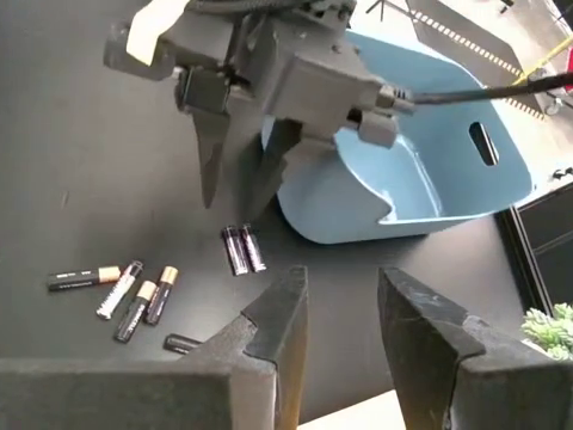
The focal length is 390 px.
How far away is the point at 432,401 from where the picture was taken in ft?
0.22

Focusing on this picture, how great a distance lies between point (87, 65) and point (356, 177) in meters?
0.26

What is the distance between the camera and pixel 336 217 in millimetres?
331

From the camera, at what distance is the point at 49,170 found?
0.29m

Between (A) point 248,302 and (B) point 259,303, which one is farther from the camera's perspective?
(A) point 248,302

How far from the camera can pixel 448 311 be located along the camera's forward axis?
74 millimetres

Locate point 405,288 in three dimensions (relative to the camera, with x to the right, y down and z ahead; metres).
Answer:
(0.027, 0.016, 0.086)

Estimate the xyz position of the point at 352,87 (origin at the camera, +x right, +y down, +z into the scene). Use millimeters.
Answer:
(31, -59, 181)

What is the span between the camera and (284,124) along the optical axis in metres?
0.26

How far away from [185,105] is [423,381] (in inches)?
7.43

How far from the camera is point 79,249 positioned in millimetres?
278

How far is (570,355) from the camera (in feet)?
1.12

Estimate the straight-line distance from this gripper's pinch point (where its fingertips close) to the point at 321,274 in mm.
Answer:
265

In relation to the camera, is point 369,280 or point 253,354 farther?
point 369,280

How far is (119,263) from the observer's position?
28.7 cm

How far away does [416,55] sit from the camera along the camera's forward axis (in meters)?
0.45

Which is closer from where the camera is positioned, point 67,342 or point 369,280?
point 67,342

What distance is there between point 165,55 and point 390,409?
315 mm

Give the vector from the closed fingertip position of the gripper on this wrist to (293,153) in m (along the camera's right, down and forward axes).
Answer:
(-0.011, -0.059, 0.143)

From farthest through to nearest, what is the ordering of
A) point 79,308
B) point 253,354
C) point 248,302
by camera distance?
point 248,302
point 79,308
point 253,354

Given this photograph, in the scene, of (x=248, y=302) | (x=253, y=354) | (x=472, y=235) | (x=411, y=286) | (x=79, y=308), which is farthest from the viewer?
(x=472, y=235)

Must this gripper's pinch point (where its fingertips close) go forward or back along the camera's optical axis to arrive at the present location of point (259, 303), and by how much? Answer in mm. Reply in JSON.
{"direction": "back", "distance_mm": 29}

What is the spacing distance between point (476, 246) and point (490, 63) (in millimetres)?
3573

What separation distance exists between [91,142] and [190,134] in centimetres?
8.7

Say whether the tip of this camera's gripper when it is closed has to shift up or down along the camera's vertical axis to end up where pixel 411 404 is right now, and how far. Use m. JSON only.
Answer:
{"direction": "down", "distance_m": 0.020}

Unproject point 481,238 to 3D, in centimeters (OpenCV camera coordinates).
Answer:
(27.3, 3.3, 52.9)

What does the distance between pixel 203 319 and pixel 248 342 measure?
0.25 metres
